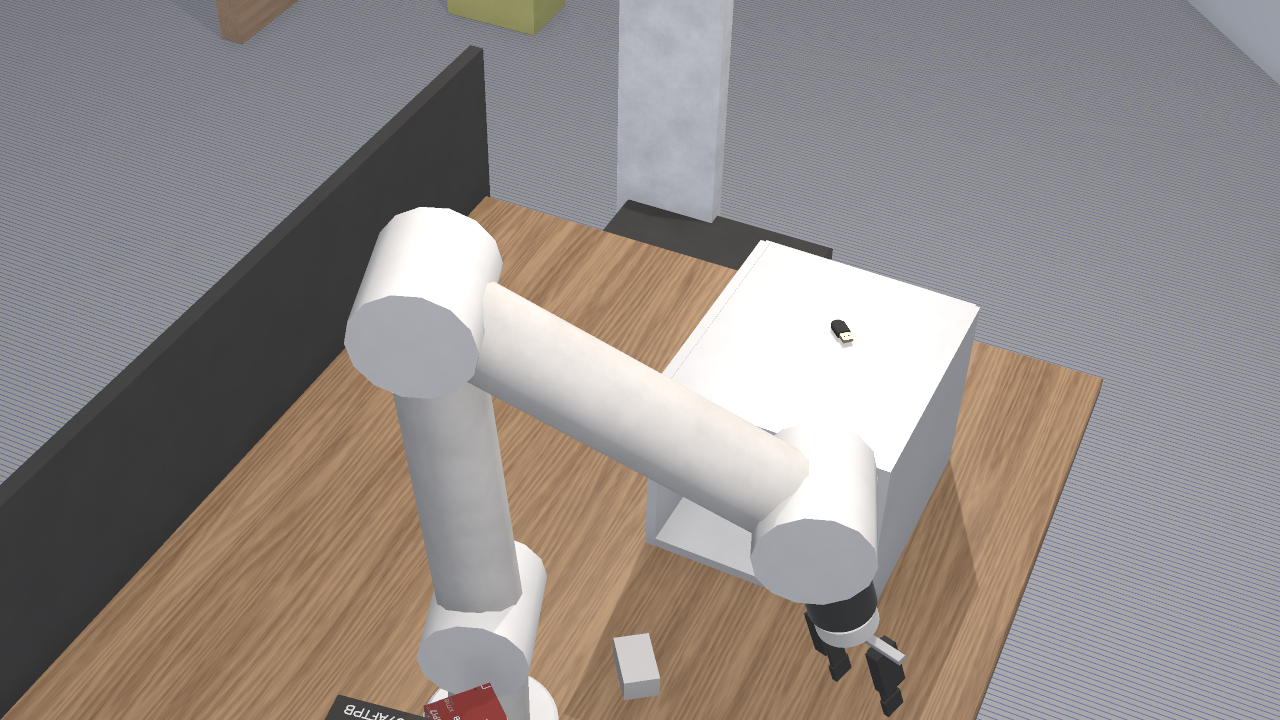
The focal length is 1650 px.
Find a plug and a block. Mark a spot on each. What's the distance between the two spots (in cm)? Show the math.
Plug: at (841, 331), depth ~ 180.5 cm
Block: at (636, 666), depth ~ 172.6 cm
Gap in the image plane ~ 41.6 cm
Depth gap = 180.5 - 172.6 = 7.9 cm
Straight-line distance = sqrt(gap in the image plane**2 + depth gap**2) = sqrt(41.6**2 + 7.9**2) = 42.3 cm
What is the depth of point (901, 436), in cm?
169.3
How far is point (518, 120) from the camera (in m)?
4.244
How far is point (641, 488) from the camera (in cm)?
196.1
